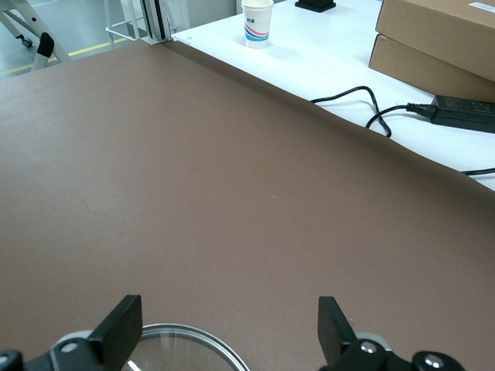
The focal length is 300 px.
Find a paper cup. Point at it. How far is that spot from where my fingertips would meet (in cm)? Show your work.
Where the fingertips would meet: at (231, 302), depth ≈ 16.4 cm
Paper cup: at (258, 35), depth ≈ 67.7 cm
Forward = object depth - fingertip depth = 67.7 - 16.4 = 51.3 cm
Right of the fingertips ≈ 3.0 cm
Down from the fingertips ≈ -41.2 cm
Distance = sqrt(forward^2 + right^2 + down^2) = sqrt(51.3^2 + 3.0^2 + (-41.2)^2) = 65.9 cm
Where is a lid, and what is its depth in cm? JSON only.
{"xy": [171, 347], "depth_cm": 24.8}
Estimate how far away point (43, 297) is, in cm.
27.5
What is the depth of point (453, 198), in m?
0.367
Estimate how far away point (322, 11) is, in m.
0.896
